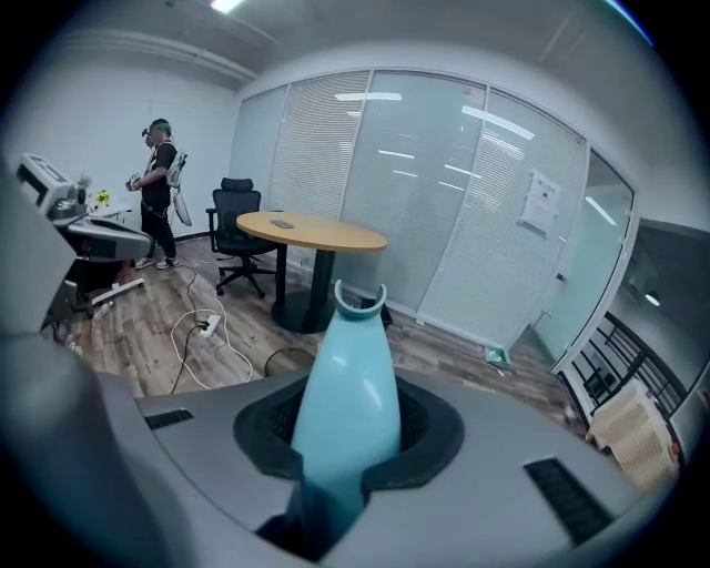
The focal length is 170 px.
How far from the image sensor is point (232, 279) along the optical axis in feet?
4.423

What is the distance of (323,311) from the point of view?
4.702 feet

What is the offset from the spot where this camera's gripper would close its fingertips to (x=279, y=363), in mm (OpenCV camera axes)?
(-391, 397, 716)

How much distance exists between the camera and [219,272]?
60.97 inches

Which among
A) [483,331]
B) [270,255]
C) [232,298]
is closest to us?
[232,298]

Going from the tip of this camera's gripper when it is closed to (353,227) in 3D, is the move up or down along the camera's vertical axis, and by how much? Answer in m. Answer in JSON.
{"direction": "up", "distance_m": 0.484}

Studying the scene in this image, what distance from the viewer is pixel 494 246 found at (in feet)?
3.780

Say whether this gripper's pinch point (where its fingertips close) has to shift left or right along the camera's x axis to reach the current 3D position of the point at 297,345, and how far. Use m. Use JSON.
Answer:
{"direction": "left", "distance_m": 0.355}

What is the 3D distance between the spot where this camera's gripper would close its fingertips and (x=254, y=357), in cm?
104.9

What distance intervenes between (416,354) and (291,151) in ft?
7.914

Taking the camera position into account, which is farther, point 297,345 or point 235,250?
point 235,250

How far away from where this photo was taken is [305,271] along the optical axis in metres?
1.831

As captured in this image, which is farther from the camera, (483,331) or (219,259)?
(219,259)

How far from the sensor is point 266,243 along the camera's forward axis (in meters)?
1.368

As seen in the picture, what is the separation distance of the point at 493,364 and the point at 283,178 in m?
2.973

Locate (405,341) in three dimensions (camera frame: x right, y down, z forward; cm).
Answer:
(45.0, 50.0, 131.6)

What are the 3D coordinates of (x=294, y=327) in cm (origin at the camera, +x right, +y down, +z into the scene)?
(-42.3, 34.5, 118.0)

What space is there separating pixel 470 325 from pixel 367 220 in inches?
57.72

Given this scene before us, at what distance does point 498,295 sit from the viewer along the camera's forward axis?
4.087 feet

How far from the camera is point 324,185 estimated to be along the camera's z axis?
1571 millimetres

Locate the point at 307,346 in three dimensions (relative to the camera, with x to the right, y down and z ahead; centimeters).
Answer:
(-29.6, 44.3, 107.1)

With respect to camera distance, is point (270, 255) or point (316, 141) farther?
point (270, 255)

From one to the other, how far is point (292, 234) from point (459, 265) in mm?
1373

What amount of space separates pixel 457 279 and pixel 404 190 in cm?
92.3

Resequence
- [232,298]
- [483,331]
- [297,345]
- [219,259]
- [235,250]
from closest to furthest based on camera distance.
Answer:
[297,345], [235,250], [232,298], [483,331], [219,259]

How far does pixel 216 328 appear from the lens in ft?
3.131

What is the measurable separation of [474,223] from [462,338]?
3.645 feet
